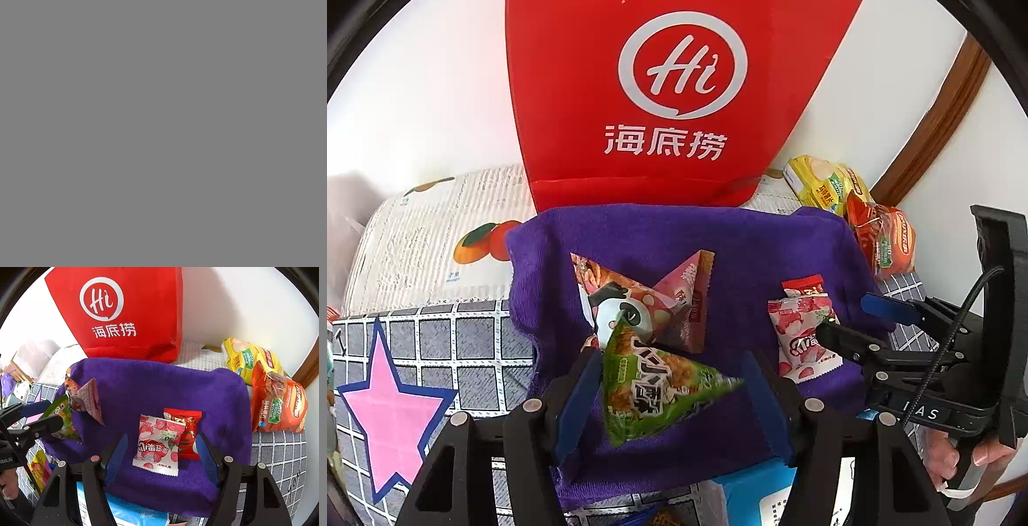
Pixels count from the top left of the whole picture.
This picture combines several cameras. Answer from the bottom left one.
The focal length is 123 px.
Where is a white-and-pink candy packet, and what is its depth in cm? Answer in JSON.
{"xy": [157, 446], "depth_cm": 14.4}
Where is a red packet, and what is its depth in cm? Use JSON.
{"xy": [189, 426], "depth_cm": 16.1}
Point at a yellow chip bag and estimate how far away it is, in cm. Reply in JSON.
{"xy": [245, 360], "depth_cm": 17.8}
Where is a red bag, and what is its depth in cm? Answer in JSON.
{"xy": [124, 317], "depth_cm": 14.8}
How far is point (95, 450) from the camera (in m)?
0.169
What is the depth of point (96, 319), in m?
0.152
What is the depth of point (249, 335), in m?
0.222
